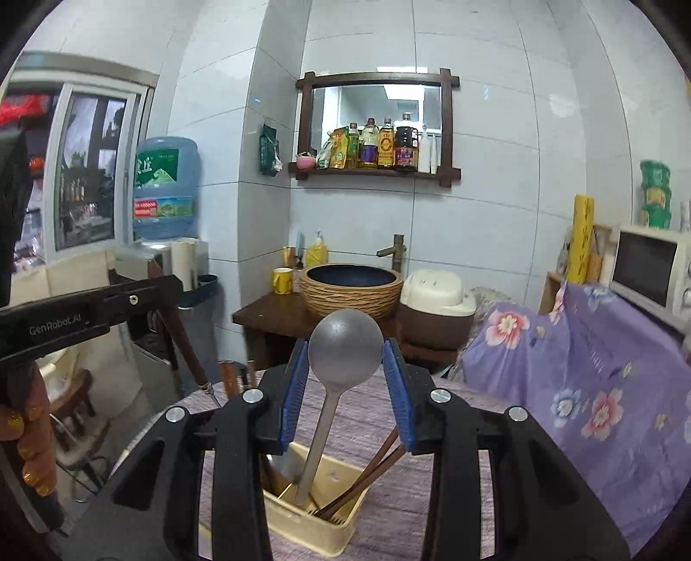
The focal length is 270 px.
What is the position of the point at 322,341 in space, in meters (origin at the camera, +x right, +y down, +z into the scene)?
(-0.011, 0.029, 0.121)

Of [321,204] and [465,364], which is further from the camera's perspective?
[321,204]

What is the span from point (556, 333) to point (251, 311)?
3.616 feet

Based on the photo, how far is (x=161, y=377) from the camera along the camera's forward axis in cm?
83.6

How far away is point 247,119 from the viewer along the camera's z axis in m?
0.815

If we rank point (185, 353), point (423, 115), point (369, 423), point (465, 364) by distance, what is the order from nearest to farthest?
point (185, 353) < point (369, 423) < point (465, 364) < point (423, 115)

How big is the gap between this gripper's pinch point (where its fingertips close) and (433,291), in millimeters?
616

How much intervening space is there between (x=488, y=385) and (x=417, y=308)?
319mm

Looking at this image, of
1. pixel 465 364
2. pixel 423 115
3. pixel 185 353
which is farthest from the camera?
pixel 423 115

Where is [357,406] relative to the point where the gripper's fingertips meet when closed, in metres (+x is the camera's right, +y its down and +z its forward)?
(0.023, 0.225, 0.368)

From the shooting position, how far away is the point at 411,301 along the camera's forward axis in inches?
28.67

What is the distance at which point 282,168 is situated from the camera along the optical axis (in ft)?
3.726

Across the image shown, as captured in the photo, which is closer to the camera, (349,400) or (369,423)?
(369,423)

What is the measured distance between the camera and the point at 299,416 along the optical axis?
1.505ft

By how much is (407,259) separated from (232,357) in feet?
2.957

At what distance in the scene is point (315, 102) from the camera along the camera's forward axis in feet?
3.608

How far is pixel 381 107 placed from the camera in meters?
1.041

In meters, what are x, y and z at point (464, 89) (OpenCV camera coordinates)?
(0.548, -0.870, 0.903)

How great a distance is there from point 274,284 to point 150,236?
585mm

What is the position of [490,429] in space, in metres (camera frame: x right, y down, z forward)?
(0.045, 0.047, 0.064)

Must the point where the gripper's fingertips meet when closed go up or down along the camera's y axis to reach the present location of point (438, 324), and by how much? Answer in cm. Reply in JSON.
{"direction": "down", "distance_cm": 9.0}

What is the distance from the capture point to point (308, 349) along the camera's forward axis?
0.124 m

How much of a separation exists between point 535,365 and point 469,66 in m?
1.295

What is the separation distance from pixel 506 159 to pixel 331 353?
1.231 meters

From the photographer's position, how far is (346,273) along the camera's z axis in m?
1.130

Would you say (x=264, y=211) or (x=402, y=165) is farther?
(x=264, y=211)

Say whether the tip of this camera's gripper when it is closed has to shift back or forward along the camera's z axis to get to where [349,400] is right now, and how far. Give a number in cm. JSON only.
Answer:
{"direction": "forward", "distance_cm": 38.6}
